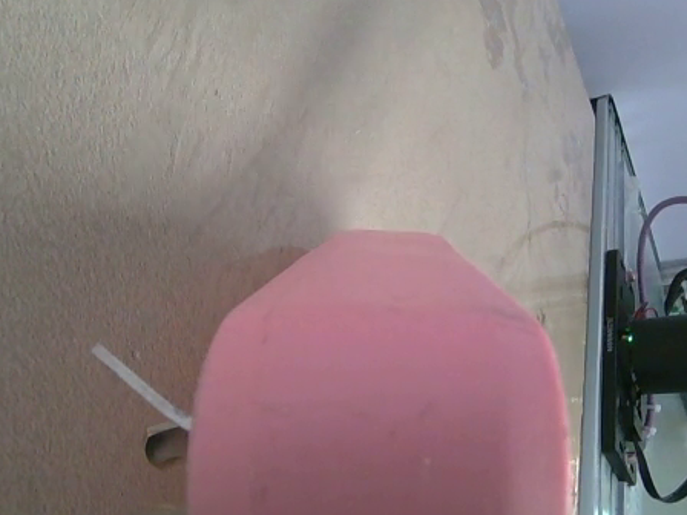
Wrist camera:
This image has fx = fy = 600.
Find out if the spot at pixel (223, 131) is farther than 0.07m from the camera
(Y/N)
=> Y
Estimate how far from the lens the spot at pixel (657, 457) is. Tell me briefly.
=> The spot at pixel (657, 457) sits 0.563m from the camera.
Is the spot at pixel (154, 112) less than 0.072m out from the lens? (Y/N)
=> N
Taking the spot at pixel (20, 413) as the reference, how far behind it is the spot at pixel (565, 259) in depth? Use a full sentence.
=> Seen from the camera, the spot at pixel (565, 259) lies further off than the spot at pixel (20, 413) by about 0.306m.
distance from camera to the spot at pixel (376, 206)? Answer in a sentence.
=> The distance from the camera to the spot at pixel (376, 206) comes out to 0.208m.
